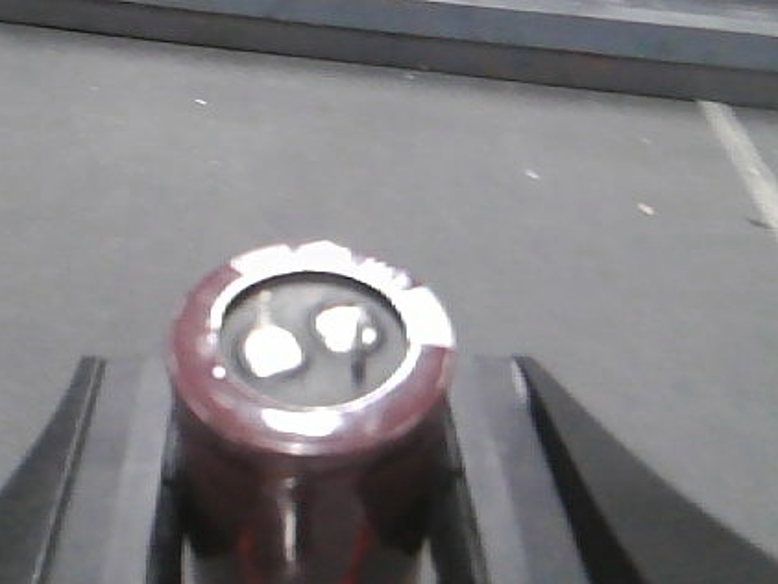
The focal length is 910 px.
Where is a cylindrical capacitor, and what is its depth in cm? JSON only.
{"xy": [309, 361], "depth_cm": 9.9}
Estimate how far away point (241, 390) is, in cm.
9.4
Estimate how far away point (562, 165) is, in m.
0.817
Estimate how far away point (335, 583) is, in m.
0.104
